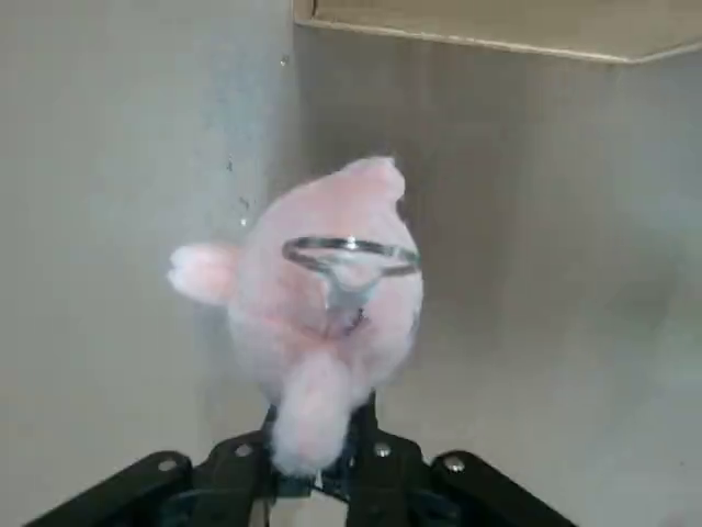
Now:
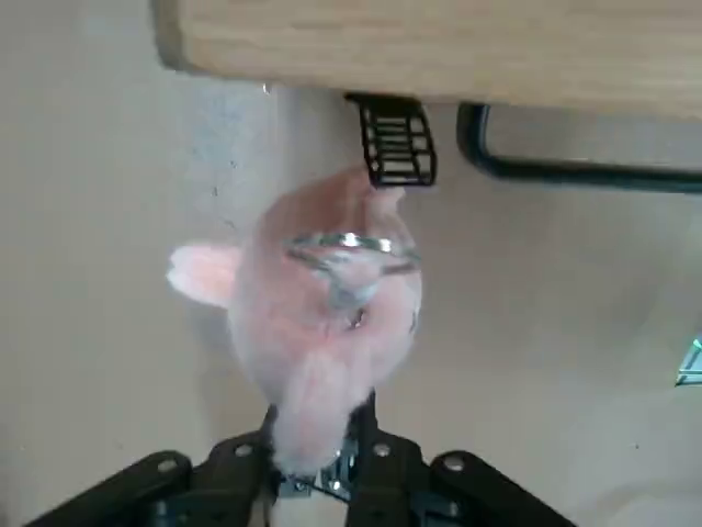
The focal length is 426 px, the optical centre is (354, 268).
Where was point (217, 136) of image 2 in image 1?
[235, 110]
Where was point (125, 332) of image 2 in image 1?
[121, 331]
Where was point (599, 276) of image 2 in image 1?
[617, 260]
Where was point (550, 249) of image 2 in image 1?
[566, 231]
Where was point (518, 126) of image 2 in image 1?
[525, 104]
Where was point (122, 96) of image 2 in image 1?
[141, 68]
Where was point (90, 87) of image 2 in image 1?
[110, 58]
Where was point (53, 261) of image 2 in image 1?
[49, 247]
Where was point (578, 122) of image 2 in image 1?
[580, 99]
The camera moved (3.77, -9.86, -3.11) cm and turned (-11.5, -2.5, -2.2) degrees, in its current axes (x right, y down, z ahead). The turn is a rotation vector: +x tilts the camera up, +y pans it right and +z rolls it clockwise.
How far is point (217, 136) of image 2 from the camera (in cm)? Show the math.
Match in image 1: (235, 110)
Lens distortion: small
Without the rotation = (235, 110) rotated by (11.5, 2.5, 2.2) degrees = (252, 1)
Shift in y = 1 - 136 = -135 px
Pixels from centre = 1 - 268 = -267 px
Depth = (focal length × move down - pixels from centre × move ahead) / shift = (426 × (-9.86) - (-267) × (-3.11)) / (-135) = (-4200.36 - 830.37) / (-135) = -5030.73 / (-135) = 37.3 cm
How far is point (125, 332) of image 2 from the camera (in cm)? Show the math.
Match in image 1: (121, 331)
Lens distortion: small
Without the rotation = (121, 331) rotated by (11.5, 2.5, 2.2) degrees = (146, 236)
Shift in y = 236 - 332 = -96 px
Pixels from centre = 236 - 268 = -32 px
Depth = (focal length × move down - pixels from centre × move ahead) / shift = (426 × (-9.86) - (-32) × (-3.11)) / (-96) = (-4200.36 - 99.52) / (-96) = -4299.88 / (-96) = 44.8 cm
